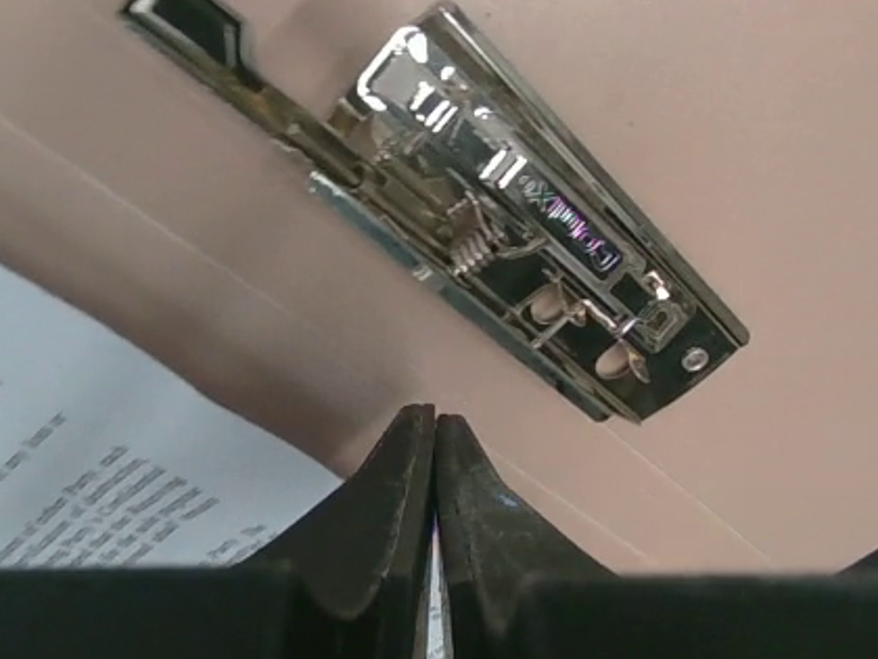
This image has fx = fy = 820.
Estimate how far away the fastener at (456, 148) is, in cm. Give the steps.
True span ≈ 3.4 cm
Endpoints: (379, 238), (519, 78)
Span in the image = √((519 − 379)² + (238 − 78)²) = 213 px
Depth = focal length × true span ÷ span in the image = 820 × 3.4 ÷ 213 = 13.1 cm
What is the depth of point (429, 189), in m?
0.13
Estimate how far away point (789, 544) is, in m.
0.23
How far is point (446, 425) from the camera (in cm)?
13.3
